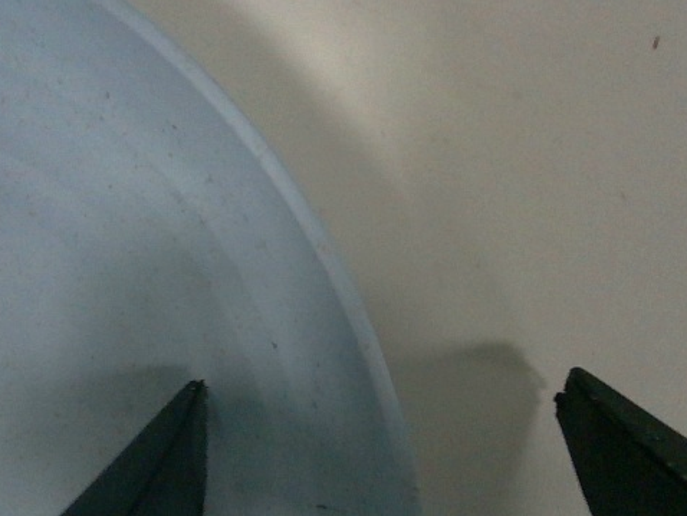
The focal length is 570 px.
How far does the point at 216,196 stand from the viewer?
0.09 m

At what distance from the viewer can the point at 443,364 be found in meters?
0.11

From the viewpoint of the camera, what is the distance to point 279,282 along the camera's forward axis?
9.2cm

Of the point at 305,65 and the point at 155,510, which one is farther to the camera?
the point at 305,65

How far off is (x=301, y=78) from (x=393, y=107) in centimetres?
1.8

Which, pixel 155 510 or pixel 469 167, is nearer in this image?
pixel 155 510

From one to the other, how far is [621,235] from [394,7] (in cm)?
6.1

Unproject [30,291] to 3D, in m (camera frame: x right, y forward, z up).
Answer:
(-0.056, 0.100, -0.006)

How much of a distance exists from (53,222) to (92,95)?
24 mm

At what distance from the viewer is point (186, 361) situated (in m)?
0.10

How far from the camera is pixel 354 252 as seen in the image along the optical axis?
0.11m

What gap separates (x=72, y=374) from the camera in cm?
9.9

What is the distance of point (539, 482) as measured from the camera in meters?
0.11

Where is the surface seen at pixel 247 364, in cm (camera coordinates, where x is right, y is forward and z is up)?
(-1.6, 9.7, -1.8)

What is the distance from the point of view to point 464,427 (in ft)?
0.35

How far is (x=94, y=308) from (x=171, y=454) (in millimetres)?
32

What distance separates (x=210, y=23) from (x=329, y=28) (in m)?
0.02

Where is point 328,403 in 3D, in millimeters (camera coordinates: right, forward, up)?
(-2, 91, -23)

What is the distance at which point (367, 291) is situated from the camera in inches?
4.20

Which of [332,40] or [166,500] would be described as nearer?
[166,500]

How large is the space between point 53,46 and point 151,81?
0.02 meters
